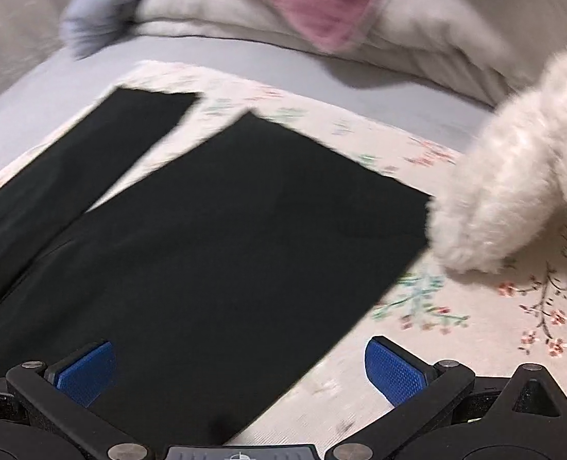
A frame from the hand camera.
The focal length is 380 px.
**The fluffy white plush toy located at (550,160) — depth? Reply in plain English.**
Estimated at 13.3 cm.

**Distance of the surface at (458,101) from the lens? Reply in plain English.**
Depth: 30.7 cm.

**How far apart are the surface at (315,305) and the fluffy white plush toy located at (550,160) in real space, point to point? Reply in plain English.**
That's roughly 13.7 cm.

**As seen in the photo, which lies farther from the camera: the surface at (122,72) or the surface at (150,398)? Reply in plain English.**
the surface at (122,72)

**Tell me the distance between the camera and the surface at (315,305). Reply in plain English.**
Estimated at 19.9 cm.

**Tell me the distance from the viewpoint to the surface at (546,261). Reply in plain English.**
Its depth is about 18.2 cm.

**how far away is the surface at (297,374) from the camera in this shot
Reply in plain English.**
Approximately 17.6 cm.

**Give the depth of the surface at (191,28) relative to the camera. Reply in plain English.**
56.9 cm or so.

